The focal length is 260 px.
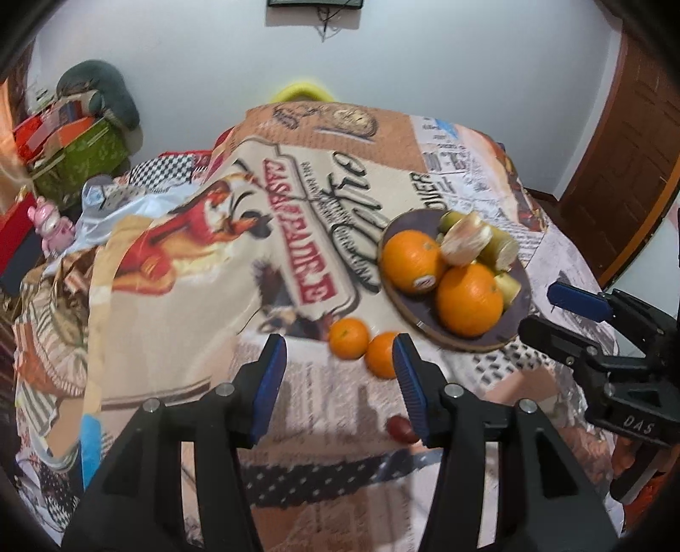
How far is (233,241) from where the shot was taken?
248 millimetres

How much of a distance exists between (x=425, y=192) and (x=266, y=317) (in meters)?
0.330

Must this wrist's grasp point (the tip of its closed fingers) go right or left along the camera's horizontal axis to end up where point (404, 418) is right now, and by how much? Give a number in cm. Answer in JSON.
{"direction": "right", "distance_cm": 4.8}

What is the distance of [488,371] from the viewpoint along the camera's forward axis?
20.6 cm

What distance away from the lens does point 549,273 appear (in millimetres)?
300

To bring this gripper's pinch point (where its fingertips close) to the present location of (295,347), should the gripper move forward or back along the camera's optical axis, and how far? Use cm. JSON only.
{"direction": "forward", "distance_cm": 8.0}

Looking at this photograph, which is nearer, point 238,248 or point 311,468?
point 311,468

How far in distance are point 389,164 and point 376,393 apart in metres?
0.393

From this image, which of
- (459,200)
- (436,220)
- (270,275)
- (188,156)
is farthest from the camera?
(188,156)

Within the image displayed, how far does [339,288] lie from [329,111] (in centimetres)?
41.8

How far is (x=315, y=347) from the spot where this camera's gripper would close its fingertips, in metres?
0.091

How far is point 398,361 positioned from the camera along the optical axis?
0.336 ft

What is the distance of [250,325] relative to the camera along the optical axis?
0.211 metres

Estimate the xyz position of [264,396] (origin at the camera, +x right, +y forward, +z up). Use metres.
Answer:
(-0.026, 0.079, -0.042)

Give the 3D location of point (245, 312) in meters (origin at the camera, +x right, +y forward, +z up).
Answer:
(-0.084, 0.218, -0.034)

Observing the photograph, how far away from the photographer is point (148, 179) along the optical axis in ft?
1.857

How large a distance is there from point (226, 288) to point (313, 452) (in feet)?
0.517

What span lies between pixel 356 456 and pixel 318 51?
1.339m

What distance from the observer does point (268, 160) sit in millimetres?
359

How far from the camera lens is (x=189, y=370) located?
0.189 m

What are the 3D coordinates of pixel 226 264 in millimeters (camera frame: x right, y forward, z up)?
(-108, 232, 9)

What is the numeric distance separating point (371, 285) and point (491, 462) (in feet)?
0.671

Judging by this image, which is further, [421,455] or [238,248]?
[238,248]

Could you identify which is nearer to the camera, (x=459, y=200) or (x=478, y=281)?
(x=478, y=281)

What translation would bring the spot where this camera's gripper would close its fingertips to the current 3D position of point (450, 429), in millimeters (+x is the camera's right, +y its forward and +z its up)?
(31, -71, -9)

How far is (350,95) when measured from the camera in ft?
3.468

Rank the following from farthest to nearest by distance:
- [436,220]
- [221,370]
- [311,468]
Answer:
[436,220] → [221,370] → [311,468]
